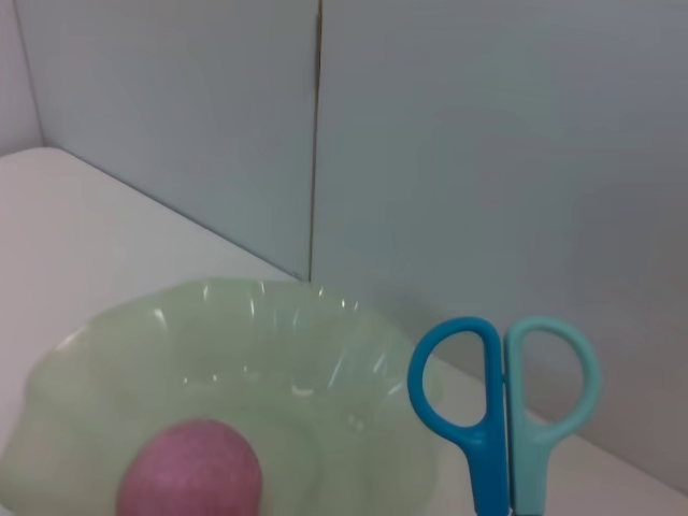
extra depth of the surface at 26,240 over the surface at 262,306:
0.125 metres.
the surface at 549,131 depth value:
0.334 metres.
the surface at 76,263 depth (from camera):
0.516 metres.
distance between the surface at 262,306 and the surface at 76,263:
0.190 metres.
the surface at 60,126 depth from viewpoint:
0.677 metres.
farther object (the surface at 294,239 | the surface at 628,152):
The surface at 294,239.
